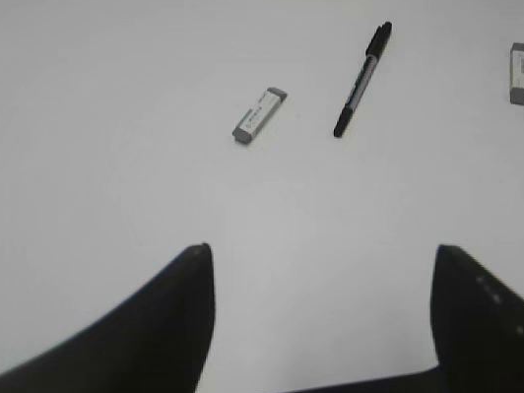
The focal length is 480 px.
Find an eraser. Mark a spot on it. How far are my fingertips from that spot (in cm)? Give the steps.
Where the fingertips would meet: at (319, 277), depth ≈ 12.0 cm
Eraser: at (260, 116), depth ≈ 40.6 cm
Forward = object depth - fingertip depth = 40.6 - 12.0 = 28.6 cm
Right of the fingertips ≈ -4.4 cm
Down from the fingertips ≈ -5.9 cm
Straight-line distance = √(forward² + right² + down²) = √(28.6² + (-4.4)² + (-5.9)²) = 29.5 cm
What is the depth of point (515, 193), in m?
0.377
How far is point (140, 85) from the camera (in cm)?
43.8
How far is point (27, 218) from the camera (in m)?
0.369
